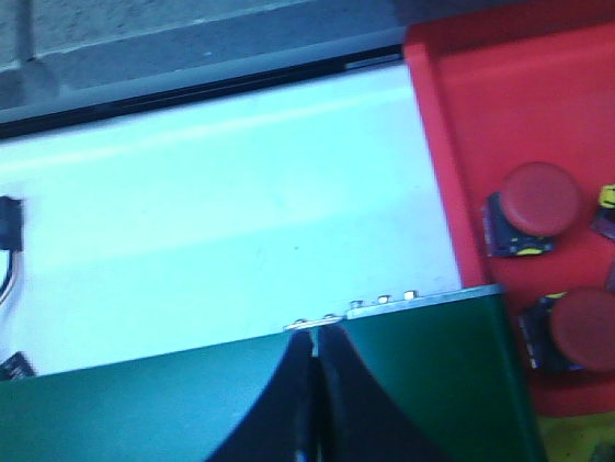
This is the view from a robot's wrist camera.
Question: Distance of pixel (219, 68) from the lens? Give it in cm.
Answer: approximately 35 centimetres

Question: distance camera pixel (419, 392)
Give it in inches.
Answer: approximately 10 inches

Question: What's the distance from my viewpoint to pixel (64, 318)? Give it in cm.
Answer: approximately 37 centimetres

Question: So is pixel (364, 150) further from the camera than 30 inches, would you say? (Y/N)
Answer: N

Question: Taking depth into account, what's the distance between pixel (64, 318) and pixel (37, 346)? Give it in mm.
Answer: approximately 24 millimetres

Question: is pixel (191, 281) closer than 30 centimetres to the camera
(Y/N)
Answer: N

